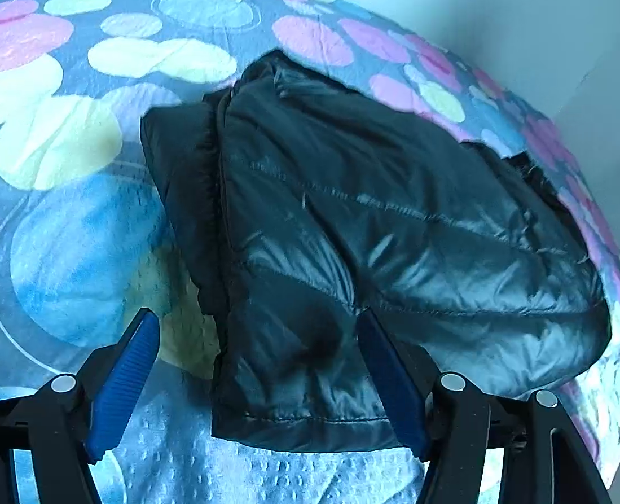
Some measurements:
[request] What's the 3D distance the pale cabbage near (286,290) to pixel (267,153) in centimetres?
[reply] Can't see any pale cabbage
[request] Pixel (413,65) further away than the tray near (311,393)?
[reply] No tray in view
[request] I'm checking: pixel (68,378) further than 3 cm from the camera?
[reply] Yes
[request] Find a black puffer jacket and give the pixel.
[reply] (373,245)
